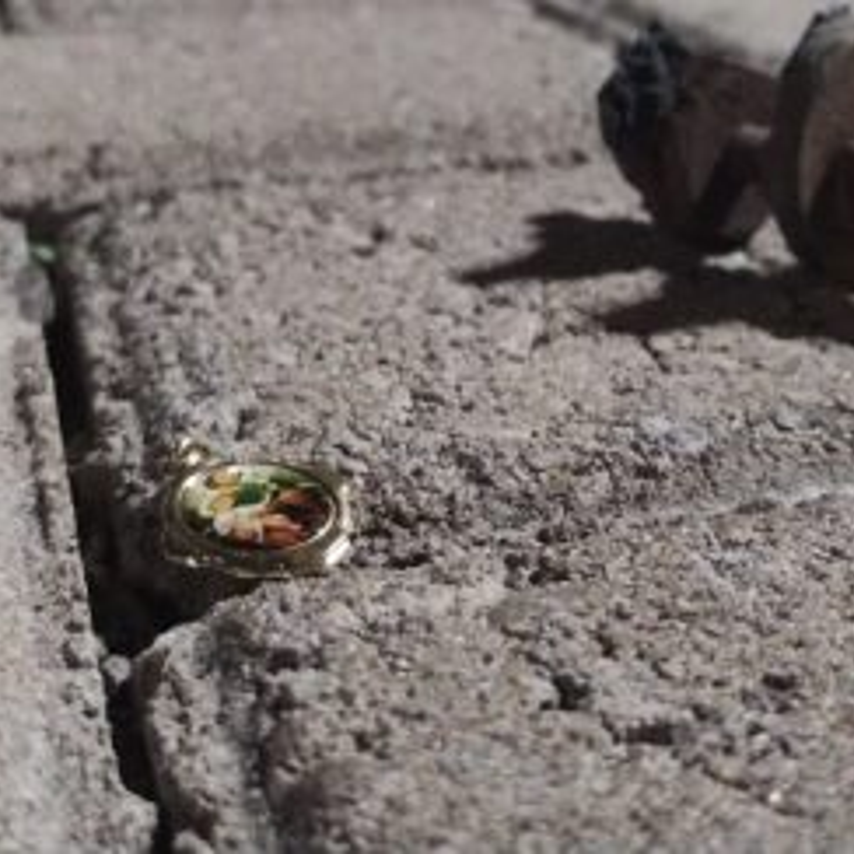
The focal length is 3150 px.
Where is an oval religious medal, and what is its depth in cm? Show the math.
Location: (253, 516)
Edge pixels: (162, 505), (355, 526)
Apparent size = √((355 − 162)² + (526 − 505)²) = 194 px
Real size ≈ 1.7 cm
Depth = focal length × real size ÷ apparent size = 3150 × 1.7 ÷ 194 = 27.6 cm
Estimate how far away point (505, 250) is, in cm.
33.7
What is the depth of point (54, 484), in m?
0.288
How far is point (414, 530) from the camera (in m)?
0.279
